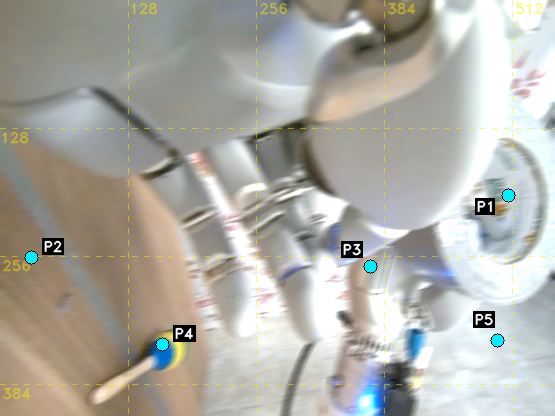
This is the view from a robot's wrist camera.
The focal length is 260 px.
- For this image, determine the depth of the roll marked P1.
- 166 mm
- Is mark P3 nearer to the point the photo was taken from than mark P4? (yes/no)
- Yes
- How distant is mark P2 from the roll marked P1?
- 399 mm
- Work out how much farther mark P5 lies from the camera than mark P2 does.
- 585 mm
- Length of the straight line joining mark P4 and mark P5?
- 1107 mm
